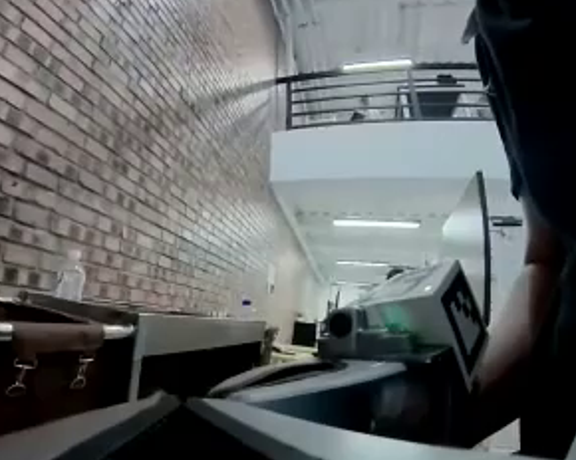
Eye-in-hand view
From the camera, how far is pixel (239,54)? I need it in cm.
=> 245.7 cm or so.
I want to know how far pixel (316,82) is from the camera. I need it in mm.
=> Looks like 3814 mm.
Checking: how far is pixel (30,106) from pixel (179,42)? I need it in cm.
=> approx 110.5 cm
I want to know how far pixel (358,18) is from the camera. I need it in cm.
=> The camera is 447.1 cm from pixel (358,18).
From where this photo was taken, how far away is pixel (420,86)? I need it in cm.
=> Its depth is about 346.6 cm.
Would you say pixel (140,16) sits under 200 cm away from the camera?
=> Yes.
